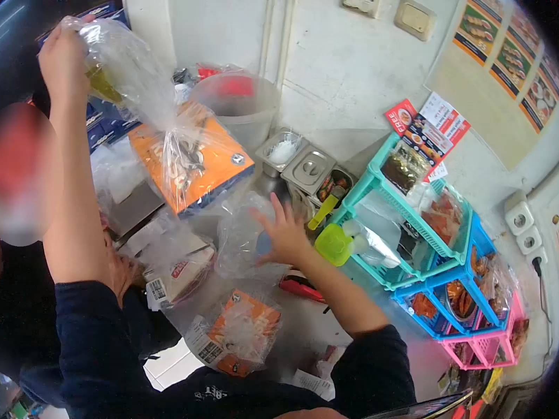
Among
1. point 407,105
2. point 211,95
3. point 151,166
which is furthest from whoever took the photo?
point 211,95

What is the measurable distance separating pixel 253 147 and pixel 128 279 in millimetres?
512

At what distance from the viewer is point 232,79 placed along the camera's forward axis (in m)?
0.631

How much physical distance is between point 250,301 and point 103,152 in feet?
2.426

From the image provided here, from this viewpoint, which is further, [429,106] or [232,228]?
[232,228]

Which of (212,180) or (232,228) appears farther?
(232,228)

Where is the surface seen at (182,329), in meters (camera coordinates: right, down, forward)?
(-0.248, 0.318, 0.460)

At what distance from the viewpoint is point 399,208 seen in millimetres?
396

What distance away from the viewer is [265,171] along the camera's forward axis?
27.92 inches

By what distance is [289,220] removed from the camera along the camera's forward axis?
1.543 feet

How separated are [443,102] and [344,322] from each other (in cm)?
48.2

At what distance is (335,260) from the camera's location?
52.2 cm

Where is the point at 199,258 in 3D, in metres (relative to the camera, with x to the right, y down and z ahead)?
(-0.195, 0.121, 0.494)

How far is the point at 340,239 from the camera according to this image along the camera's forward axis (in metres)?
0.544

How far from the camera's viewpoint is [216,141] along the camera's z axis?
0.377 metres

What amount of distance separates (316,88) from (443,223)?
1.551 feet

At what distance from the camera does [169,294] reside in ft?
1.461

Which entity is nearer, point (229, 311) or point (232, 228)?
point (229, 311)

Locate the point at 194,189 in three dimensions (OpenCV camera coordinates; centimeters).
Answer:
(-14.0, -3.4, 33.7)

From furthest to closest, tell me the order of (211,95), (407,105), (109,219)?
(211,95), (109,219), (407,105)

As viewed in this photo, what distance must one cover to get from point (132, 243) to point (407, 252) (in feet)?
2.548

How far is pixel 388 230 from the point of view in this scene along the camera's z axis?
0.533 metres

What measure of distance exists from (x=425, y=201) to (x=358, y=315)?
0.310 meters
